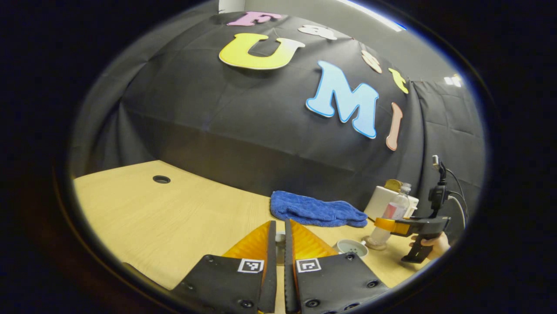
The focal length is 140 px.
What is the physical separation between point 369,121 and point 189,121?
762 millimetres

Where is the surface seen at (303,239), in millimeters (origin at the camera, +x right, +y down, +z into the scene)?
(20, 73, 95)

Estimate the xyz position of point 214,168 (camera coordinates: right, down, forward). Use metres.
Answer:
(-0.232, 0.032, 0.464)

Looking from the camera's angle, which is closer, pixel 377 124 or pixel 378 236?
pixel 378 236

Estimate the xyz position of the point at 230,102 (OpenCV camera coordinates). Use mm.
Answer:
(-175, -237, 438)

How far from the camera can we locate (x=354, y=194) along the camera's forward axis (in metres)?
0.55

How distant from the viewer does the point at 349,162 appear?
0.53 meters

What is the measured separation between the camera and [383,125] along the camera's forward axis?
539mm

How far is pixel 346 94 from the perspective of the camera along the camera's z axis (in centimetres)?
50.1

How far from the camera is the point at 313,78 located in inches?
18.68

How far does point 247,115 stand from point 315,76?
0.35 meters

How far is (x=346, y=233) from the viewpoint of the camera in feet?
1.06

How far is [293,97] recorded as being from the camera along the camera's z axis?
1.546ft

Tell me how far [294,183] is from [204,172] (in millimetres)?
342

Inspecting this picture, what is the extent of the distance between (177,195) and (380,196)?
0.73 m

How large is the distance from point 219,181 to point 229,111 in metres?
0.29

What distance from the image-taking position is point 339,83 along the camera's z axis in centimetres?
49.3

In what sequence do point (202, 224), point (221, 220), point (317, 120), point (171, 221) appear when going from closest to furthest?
point (171, 221) < point (202, 224) < point (221, 220) < point (317, 120)

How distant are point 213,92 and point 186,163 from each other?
32.1 centimetres

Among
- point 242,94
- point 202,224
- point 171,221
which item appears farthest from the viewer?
point 242,94

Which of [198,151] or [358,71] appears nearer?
[198,151]

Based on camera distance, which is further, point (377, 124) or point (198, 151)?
point (377, 124)

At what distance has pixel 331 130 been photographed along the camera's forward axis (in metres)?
0.51
